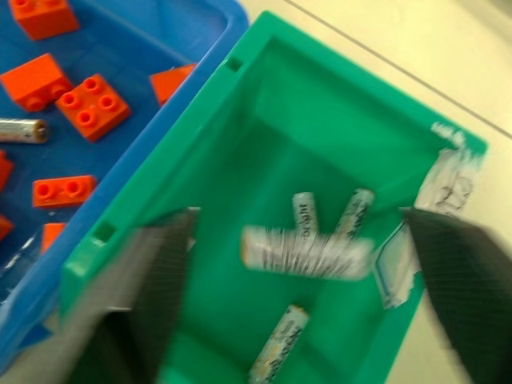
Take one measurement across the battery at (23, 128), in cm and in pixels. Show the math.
Real size ≈ 1.4 cm
Opposite edges: (23, 142), (24, 119)
Apparent size = √((24 - 23)² + (142 - 119)²) = 23 px
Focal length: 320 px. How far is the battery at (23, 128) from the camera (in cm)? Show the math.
Depth = focal length × real size / apparent size = 320 × 1.4 / 23 = 19.5 cm
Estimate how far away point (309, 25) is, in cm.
23.9
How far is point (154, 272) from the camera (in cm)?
6.5
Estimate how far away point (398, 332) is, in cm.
12.9
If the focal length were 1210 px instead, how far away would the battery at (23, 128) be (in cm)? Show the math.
Depth = focal length × real size / apparent size = 1210 × 1.4 / 23 = 73.7 cm
